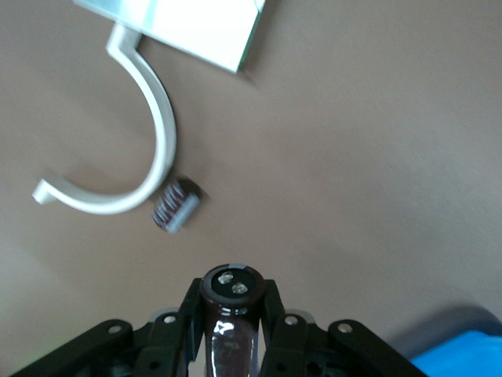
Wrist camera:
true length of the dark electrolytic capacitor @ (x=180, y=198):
52 mm
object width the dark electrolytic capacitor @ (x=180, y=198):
32 mm
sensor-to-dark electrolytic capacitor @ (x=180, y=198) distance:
273 mm
